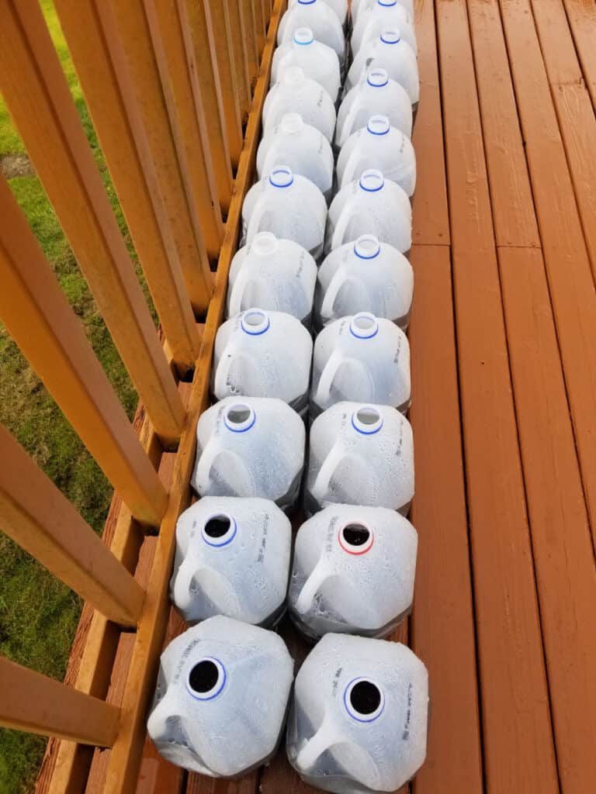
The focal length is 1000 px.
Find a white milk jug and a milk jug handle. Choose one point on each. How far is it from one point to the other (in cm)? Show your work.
White milk jug: pixel (222, 698), depth ≈ 104.0 cm
Milk jug handle: pixel (312, 585), depth ≈ 112.1 cm
Offset in the image plane ≈ 13.9 cm
Depth offset = 112.1 − 104.0 = 8.1 cm
Distance = √(offset in the image plane² + depth offset²) = √(13.9² + 8.1²) = 16.1 cm
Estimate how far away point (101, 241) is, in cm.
102.0
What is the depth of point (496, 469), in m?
1.451
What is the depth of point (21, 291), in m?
0.875
